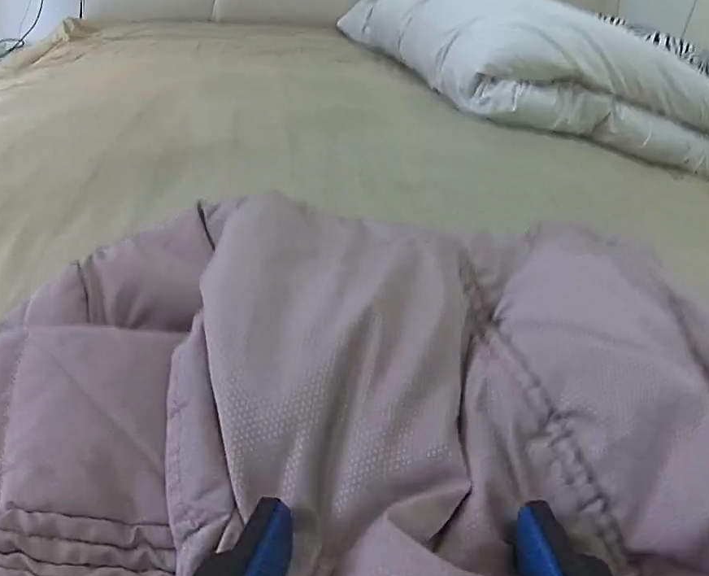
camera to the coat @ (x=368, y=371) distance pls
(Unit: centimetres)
Around 14.9 centimetres.

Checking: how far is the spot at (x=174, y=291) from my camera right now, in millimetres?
Around 191 millimetres.

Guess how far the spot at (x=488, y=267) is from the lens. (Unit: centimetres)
Around 20.3 centimetres.

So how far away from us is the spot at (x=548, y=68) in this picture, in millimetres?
Around 728 millimetres.

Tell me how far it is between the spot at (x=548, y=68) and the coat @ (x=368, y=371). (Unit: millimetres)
Around 765 millimetres.

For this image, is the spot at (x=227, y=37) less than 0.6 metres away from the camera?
No.

